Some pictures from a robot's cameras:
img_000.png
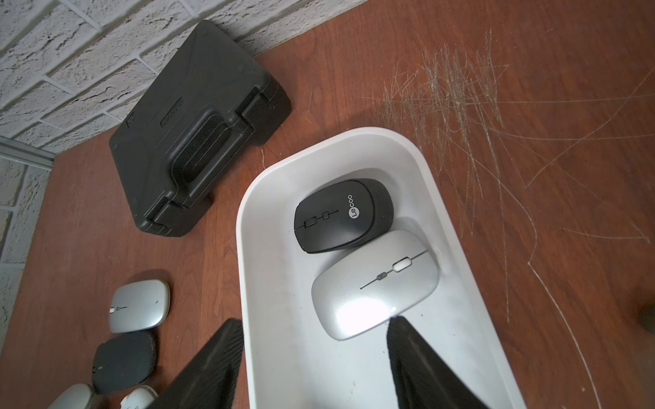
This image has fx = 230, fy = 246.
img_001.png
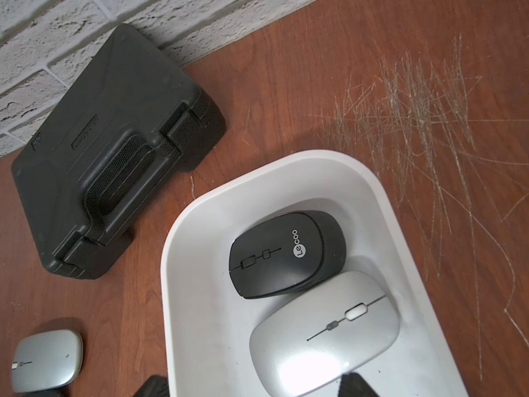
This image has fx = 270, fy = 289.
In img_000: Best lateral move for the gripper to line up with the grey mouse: left.
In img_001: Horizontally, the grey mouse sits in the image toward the left.
